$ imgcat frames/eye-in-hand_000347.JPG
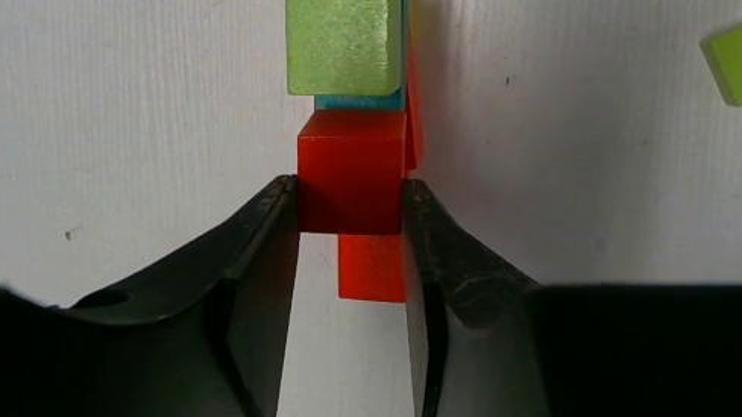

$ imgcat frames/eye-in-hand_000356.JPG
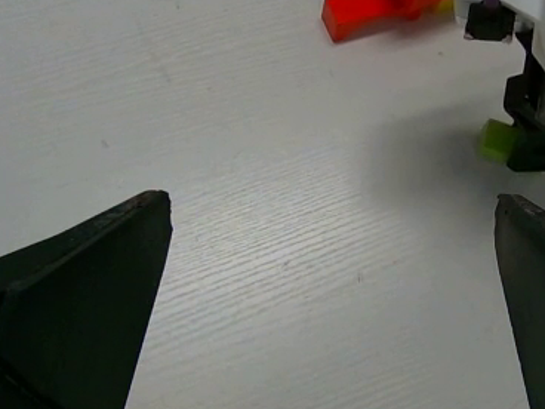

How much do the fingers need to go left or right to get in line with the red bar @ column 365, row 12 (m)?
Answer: Right by 0.014 meters
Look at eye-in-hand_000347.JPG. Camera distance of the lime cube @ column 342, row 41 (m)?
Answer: 0.141 meters
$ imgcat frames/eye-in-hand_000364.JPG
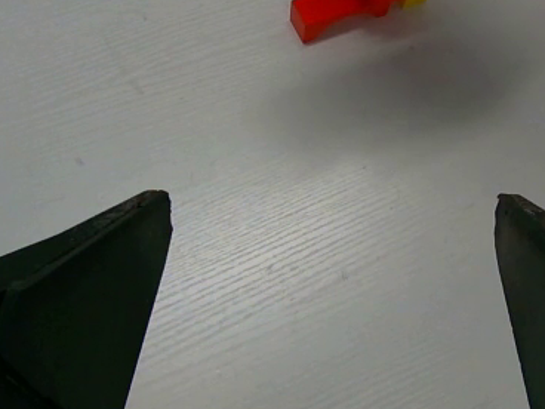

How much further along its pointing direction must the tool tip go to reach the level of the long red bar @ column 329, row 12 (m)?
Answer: 0.268 meters
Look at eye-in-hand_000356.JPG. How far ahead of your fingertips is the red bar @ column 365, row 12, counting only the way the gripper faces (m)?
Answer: 0.267 meters
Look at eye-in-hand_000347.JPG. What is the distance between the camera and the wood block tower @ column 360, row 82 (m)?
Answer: 0.142 meters
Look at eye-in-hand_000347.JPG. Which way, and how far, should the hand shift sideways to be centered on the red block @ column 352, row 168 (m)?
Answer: Right by 0.001 meters
